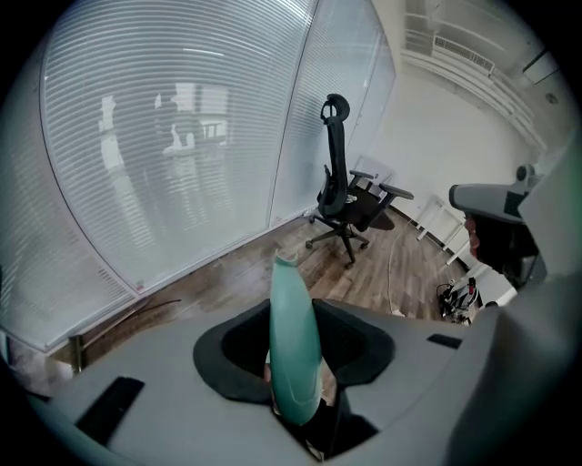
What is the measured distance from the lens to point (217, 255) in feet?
2.928

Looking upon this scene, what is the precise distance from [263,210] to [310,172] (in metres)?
0.572

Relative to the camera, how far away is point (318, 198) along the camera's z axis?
113.5 centimetres

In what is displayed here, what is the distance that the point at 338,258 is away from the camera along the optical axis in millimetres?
1178

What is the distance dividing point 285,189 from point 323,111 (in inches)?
24.57

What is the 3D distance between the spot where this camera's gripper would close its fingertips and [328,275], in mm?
991

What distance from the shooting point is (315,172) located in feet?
4.099

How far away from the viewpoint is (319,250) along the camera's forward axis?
1.190m

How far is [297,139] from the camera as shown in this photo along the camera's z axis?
0.841 m

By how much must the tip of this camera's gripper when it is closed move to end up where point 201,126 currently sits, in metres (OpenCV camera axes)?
(-0.373, -0.479, 0.302)

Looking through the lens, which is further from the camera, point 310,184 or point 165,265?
point 310,184

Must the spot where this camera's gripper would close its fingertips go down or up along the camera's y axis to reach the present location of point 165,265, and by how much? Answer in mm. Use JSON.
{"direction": "down", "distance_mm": 136}

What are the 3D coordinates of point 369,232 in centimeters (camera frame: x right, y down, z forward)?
(98.5, 0.2, 160.5)

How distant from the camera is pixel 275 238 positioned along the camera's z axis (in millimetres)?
1188

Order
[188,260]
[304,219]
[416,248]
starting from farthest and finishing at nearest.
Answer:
[416,248] → [304,219] → [188,260]

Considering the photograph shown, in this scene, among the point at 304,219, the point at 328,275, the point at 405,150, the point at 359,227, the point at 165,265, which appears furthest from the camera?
the point at 405,150

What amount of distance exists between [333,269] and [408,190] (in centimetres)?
243.7

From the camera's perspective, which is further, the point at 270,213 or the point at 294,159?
the point at 270,213

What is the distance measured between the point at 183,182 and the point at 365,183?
2.644 meters

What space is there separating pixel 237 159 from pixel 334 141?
0.541m

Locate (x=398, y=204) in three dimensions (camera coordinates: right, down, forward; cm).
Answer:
(214.9, -56.6, 232.9)

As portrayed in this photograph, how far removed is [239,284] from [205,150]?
0.766 m

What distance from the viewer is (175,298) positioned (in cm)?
62.7

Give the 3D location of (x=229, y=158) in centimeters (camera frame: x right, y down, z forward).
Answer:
(-30.9, -36.5, 59.8)

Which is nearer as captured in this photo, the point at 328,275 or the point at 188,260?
the point at 188,260

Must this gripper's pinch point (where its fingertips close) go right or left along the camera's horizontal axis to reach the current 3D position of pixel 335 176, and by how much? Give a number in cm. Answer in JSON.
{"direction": "right", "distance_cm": 28.3}

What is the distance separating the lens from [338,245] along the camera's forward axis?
51.27 inches
